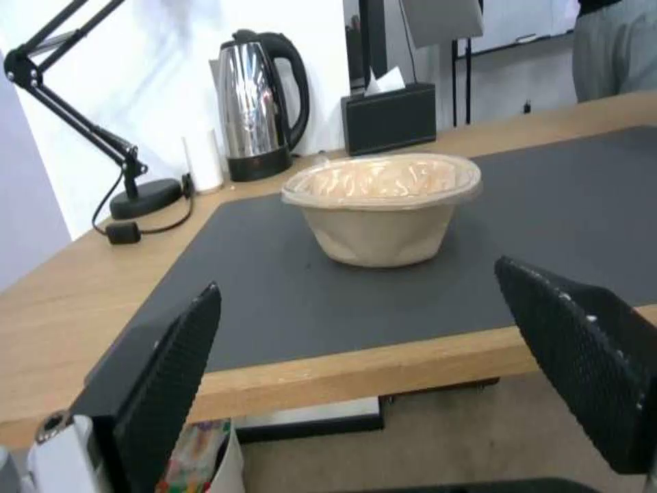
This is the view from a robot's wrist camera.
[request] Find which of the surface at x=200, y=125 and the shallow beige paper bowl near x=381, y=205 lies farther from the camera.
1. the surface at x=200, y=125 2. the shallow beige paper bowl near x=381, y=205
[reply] 1
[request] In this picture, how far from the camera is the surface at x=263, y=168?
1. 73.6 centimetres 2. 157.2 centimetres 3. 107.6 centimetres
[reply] 1
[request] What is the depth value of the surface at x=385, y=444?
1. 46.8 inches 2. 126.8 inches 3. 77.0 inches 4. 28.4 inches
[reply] 1
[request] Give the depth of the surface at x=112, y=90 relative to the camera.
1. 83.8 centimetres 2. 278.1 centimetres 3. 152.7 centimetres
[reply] 1
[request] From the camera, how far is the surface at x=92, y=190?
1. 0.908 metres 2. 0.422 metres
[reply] 1
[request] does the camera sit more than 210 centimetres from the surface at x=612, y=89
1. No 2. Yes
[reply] 1
